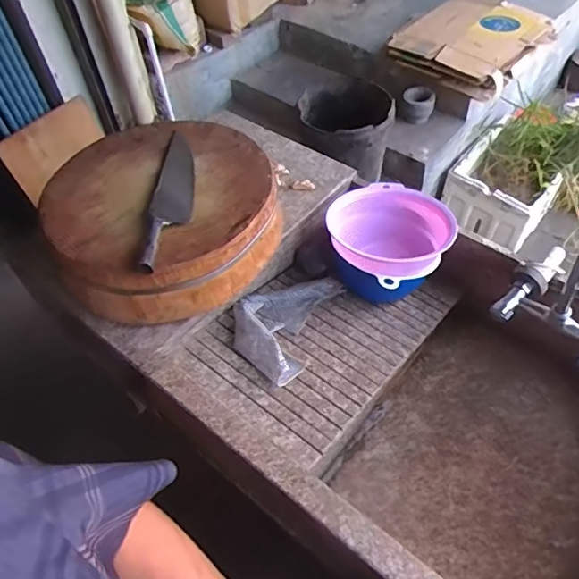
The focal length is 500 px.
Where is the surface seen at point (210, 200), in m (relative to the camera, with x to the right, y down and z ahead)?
(-0.130, -0.146, 0.821)

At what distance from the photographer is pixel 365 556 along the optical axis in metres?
0.60

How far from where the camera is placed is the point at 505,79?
5.545 feet

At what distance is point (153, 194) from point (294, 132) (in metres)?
0.89

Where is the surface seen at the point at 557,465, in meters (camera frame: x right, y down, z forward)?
(0.461, 0.302, 0.862)

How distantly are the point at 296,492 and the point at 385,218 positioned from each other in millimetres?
575

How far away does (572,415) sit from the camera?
2.977 feet

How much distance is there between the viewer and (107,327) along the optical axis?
823mm

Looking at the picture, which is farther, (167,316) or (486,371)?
(486,371)

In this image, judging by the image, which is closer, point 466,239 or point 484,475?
point 484,475

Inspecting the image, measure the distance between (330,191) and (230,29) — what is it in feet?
4.41

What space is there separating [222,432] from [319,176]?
22.27 inches

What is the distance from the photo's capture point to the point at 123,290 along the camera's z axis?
76.1cm

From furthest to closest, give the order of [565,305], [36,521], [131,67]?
[131,67]
[565,305]
[36,521]

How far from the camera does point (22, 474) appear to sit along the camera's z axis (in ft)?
0.81

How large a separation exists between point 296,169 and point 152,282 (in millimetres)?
455

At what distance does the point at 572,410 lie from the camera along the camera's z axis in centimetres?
90.8

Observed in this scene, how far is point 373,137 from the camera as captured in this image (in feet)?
5.02

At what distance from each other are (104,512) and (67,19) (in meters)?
1.40

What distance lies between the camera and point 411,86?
5.963ft

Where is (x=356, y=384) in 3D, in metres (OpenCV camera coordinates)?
(0.110, 0.155, 0.813)

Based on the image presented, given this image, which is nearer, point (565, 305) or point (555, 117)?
point (565, 305)

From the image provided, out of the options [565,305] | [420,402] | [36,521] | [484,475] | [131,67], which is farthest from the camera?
[131,67]
